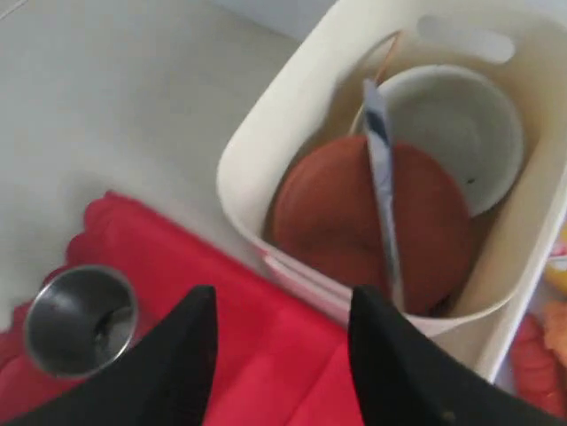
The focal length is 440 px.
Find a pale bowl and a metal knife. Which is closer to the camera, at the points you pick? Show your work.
Pale bowl: at (462, 132), depth ~ 37.1 cm
Metal knife: at (384, 186), depth ~ 33.2 cm
Compare the depths: 33.2 < 37.1
Closer: metal knife
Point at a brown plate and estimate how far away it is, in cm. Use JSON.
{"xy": [353, 222], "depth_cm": 34.9}
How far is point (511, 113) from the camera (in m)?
0.325
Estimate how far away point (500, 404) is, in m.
0.067
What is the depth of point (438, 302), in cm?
30.9
